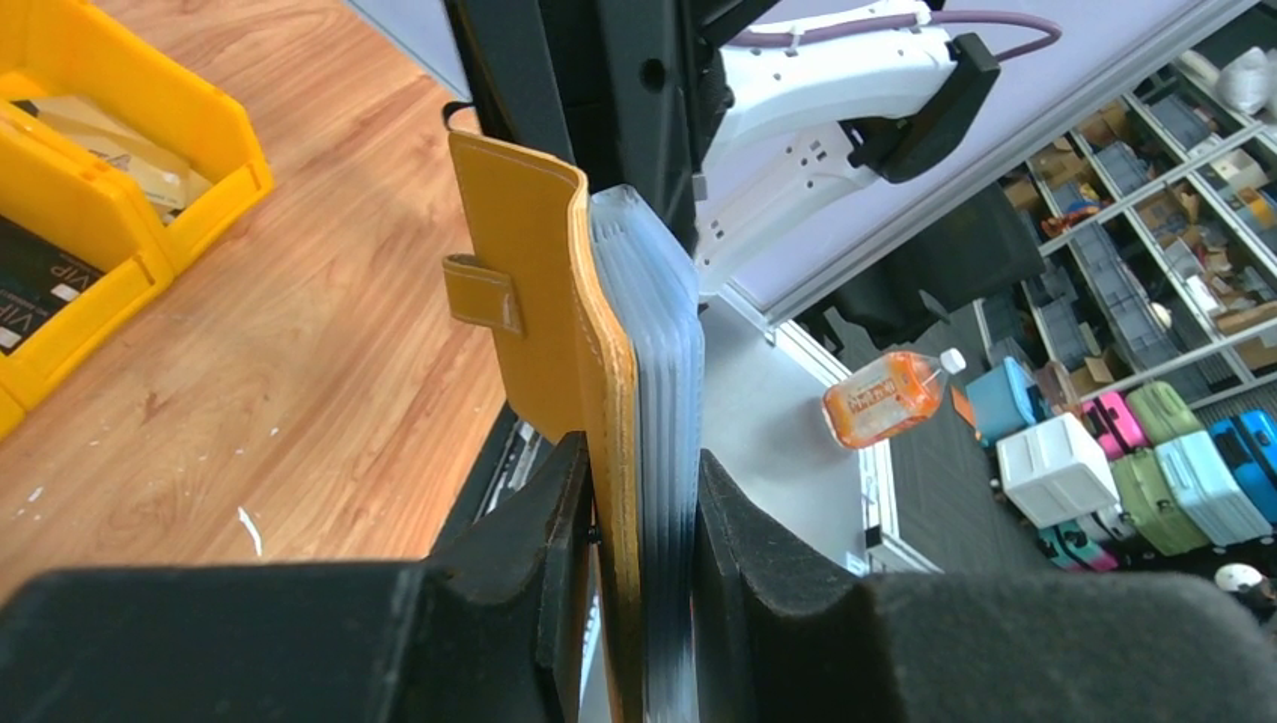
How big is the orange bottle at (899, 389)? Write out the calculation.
True size: about 20.0 cm
Edge pixels: (830, 424), (962, 358)
Size in pixels = sqrt((962 - 830)^2 + (424 - 358)^2) = 148 px
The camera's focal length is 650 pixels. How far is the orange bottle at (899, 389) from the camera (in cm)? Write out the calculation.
Depth = focal length * true size / size in pixels = 650 * 20.0 / 148 = 87.8 cm
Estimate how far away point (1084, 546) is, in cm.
372.1
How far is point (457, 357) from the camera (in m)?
0.584
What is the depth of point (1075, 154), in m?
5.217
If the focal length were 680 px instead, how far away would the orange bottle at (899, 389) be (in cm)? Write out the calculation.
Depth = focal length * true size / size in pixels = 680 * 20.0 / 148 = 91.9 cm
